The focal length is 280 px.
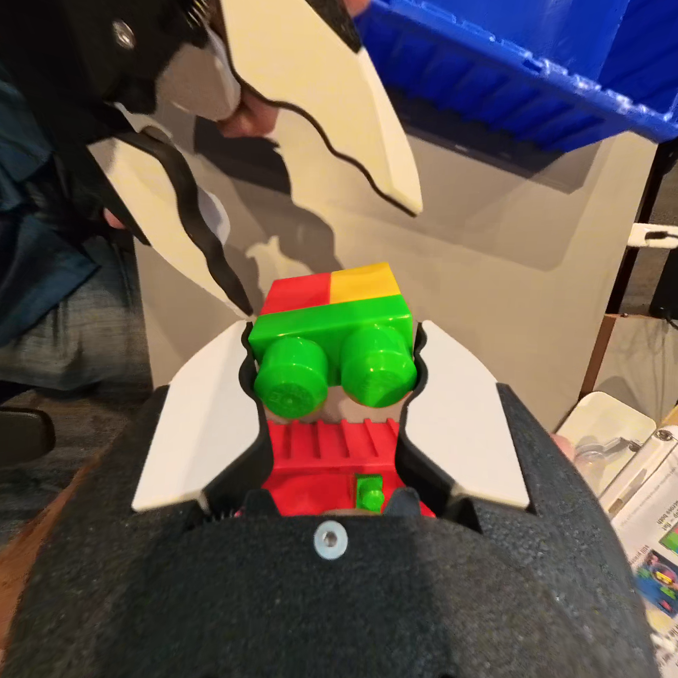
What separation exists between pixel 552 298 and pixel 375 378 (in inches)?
15.29

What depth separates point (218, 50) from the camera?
10.7cm

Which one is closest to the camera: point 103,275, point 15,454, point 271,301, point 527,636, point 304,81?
point 527,636

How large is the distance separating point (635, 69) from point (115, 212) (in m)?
0.446

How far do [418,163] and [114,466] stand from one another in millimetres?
353

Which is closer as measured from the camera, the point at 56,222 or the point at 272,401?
the point at 272,401

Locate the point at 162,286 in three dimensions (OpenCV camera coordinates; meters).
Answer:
(-0.191, -0.057, 0.308)

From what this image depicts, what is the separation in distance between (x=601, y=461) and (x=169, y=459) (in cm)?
61.6

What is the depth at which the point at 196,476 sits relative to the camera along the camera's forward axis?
64 mm

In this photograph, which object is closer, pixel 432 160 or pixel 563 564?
pixel 563 564

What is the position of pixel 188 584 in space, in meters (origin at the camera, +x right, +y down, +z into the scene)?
(-0.024, 0.039, 0.045)

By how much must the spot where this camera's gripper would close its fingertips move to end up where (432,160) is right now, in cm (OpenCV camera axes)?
(10.2, -18.4, 16.3)

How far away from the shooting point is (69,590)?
4.7 cm

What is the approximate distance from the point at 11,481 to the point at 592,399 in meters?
1.959

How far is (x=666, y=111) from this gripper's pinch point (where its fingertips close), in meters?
0.339

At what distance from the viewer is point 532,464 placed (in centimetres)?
6.6

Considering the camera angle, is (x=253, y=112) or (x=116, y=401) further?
(x=116, y=401)

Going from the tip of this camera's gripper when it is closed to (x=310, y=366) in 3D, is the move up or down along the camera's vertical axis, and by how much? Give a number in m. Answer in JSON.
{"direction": "down", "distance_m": 0.018}

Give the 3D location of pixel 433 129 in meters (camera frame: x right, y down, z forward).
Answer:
(0.099, -0.220, 0.299)

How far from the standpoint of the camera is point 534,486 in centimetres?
6.2

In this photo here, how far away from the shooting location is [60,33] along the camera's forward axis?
87mm

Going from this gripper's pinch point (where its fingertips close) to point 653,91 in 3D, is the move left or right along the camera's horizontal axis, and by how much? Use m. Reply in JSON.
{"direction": "right", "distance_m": 0.276}

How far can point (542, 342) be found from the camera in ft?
1.273

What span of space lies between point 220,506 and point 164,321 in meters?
0.309

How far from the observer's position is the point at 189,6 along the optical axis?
87 millimetres

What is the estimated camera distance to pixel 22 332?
0.406 metres

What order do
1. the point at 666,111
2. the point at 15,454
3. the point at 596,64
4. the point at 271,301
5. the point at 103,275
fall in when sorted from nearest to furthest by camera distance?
the point at 271,301, the point at 666,111, the point at 596,64, the point at 15,454, the point at 103,275
